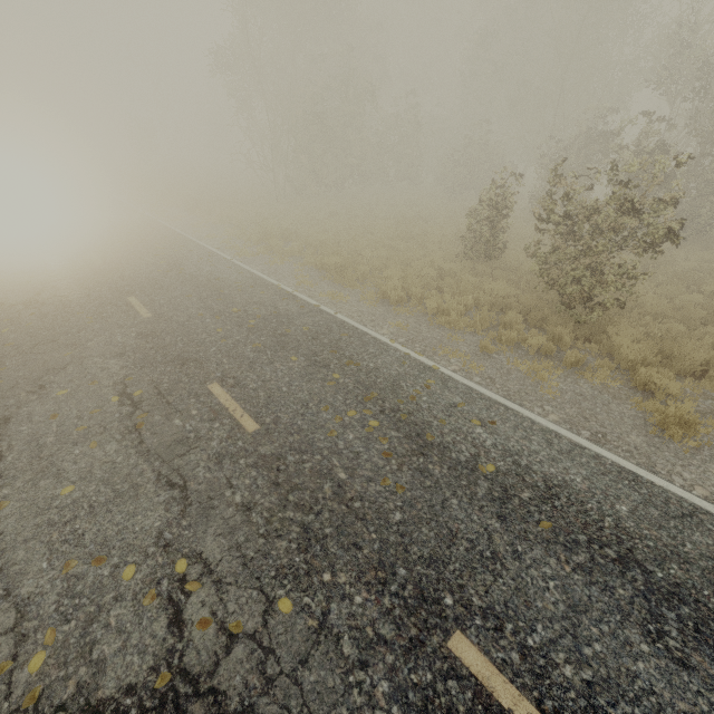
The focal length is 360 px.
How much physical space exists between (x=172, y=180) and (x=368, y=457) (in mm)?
32102

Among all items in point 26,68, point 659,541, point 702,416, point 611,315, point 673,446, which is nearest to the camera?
point 659,541

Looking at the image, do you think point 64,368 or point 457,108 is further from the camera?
point 457,108

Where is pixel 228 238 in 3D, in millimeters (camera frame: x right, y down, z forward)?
(-5485, -5057, 15195)

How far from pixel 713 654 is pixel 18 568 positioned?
6677 mm

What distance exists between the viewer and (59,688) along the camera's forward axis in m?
2.90

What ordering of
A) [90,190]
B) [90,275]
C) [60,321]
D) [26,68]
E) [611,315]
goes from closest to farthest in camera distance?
[60,321], [611,315], [90,275], [90,190], [26,68]

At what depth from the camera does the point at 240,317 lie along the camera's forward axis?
850cm

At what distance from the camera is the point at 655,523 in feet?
13.9

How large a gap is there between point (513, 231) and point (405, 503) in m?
15.1

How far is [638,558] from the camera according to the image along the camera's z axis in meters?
3.87

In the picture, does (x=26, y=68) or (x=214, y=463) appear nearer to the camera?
(x=214, y=463)

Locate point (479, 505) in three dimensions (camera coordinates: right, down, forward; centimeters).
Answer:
(148, 181, 434)

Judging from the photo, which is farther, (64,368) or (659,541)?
(64,368)

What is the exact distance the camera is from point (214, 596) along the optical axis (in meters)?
3.45

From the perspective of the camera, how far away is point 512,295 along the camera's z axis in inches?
408

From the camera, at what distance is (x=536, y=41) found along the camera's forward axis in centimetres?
2461

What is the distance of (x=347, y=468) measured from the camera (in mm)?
4770

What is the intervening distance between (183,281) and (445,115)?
2931 centimetres

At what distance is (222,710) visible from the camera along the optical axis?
279cm

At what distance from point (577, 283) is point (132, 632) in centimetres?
1027

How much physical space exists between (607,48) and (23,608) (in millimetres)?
29712
